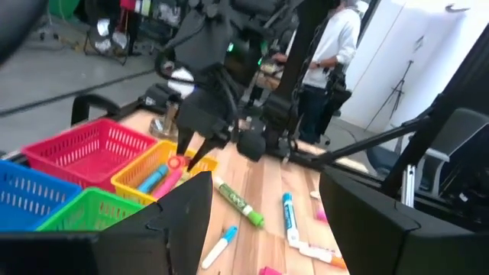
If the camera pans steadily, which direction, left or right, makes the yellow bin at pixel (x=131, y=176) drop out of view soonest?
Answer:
right
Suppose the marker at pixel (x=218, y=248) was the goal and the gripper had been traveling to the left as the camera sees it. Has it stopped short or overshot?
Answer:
stopped short
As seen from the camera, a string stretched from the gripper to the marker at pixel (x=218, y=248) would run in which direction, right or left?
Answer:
left
